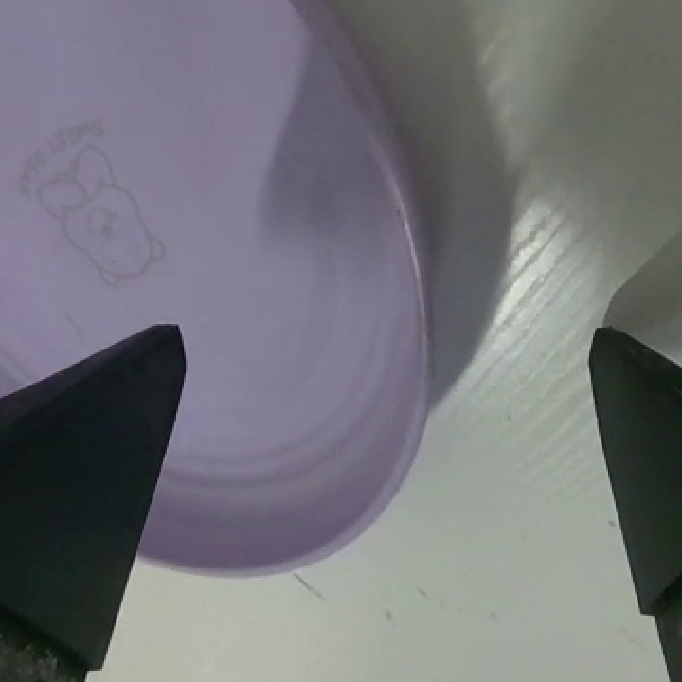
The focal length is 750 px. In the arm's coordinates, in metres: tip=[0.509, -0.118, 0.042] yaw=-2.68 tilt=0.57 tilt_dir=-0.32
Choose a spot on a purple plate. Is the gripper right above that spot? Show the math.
Purple plate: at (74, 180)
Going straight down, the gripper lands at: (404, 322)
Error right in the image ~ -0.093 m
Error up in the image ~ 0.016 m
Image right, in the arm's axes = (cos(yaw), sin(yaw)) = (cos(-2.68), sin(-2.68)) = (-0.895, -0.445)
Image up, in the arm's axes = (-sin(yaw), cos(yaw)) = (0.445, -0.895)
Move = error right * image right + error up * image up = -0.093 * (-0.895, -0.445) + 0.016 * (0.445, -0.895) = (0.090, 0.027) m
Target = tip + move = (0.509, -0.118) + (0.090, 0.027) = (0.599, -0.091) m
Distance to move = sqrt(0.090**2 + 0.027**2) = 0.094 m
Lined up (within 0.02 m)? 0.094 >= 0.02, so no
